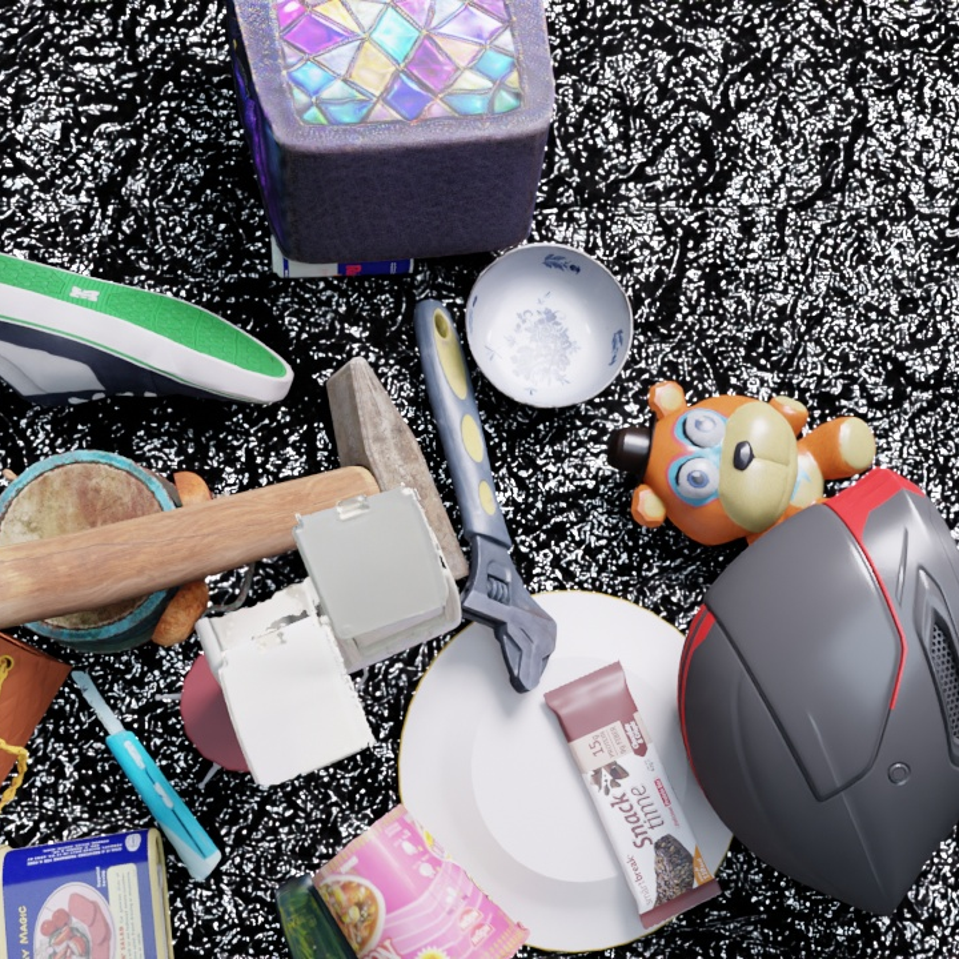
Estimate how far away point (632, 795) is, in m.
0.766
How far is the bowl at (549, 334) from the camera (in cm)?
83.1
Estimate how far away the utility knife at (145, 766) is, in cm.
75.5
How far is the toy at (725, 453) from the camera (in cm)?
81.3
